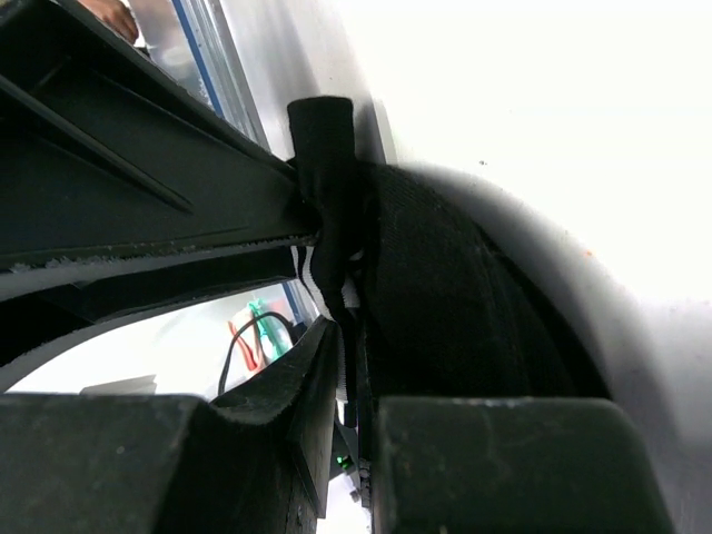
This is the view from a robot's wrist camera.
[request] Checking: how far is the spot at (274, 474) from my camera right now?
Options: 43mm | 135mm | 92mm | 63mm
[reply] 63mm
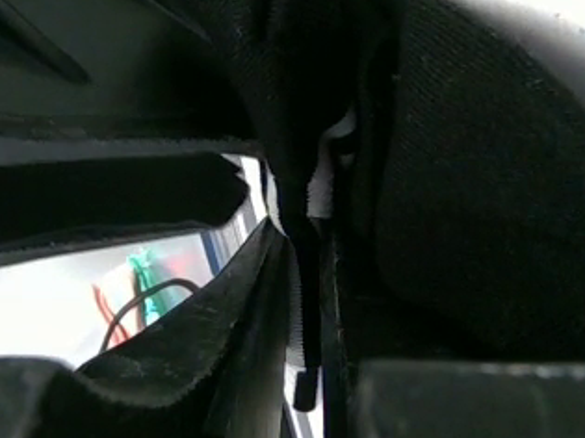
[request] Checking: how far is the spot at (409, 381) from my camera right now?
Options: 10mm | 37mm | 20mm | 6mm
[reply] 37mm
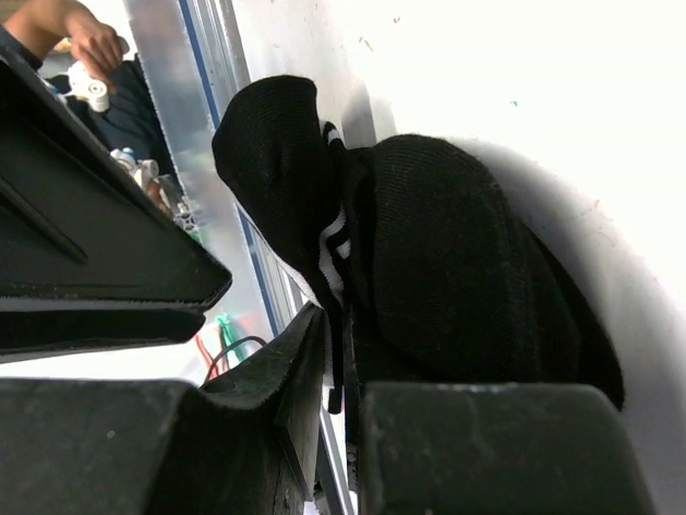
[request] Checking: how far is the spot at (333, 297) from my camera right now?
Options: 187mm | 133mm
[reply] 133mm
